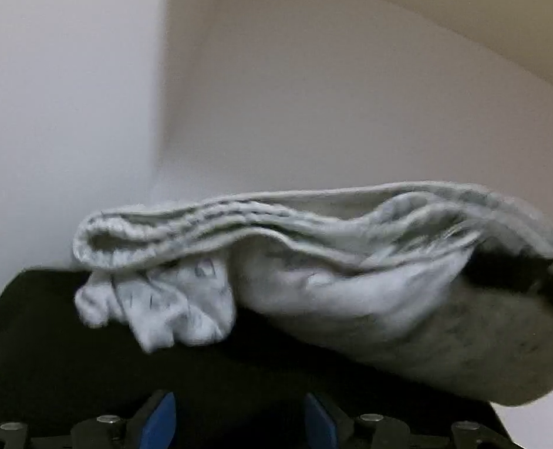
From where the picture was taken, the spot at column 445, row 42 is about 37 cm away.
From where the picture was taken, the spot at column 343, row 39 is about 37 cm away.
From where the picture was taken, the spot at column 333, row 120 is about 38 cm away.
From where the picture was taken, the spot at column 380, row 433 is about 9 cm away.
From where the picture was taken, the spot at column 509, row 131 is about 38 cm away.
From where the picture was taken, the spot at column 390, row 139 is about 38 cm away.
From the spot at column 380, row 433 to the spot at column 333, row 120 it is 32 cm.
